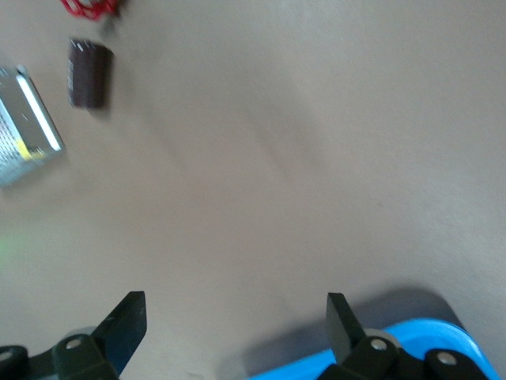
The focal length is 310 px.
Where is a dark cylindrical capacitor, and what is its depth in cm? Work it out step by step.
Pixel: (88, 73)
Endpoints: (85, 108), (92, 41)
Apparent size = √((92 − 85)² + (108 − 41)²) = 67 px
Actual size ≈ 6.2 cm
Distance from the camera = focal length × actual size ÷ apparent size = 310 × 6.2 ÷ 67 = 28.7 cm
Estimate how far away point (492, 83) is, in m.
0.219
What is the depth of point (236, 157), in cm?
28.8
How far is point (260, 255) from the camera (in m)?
0.306
